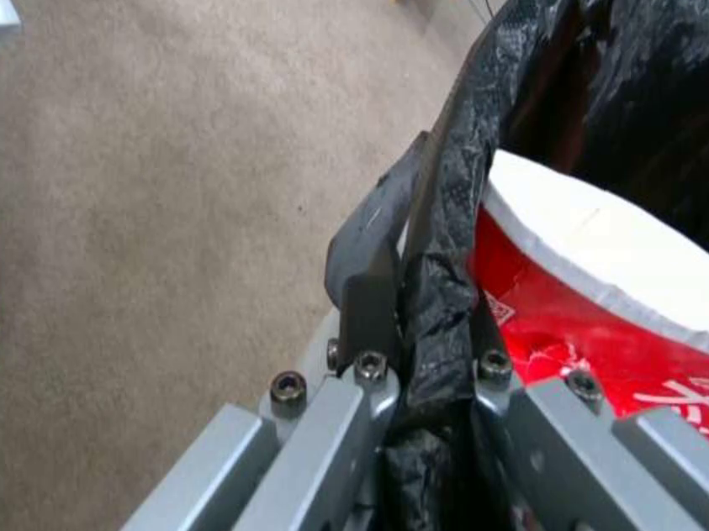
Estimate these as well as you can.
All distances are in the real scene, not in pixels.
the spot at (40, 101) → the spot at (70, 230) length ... 0.137 m.
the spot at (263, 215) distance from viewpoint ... 0.654 m.
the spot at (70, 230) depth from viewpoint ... 0.469 m.
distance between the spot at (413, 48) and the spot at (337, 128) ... 0.585 m.
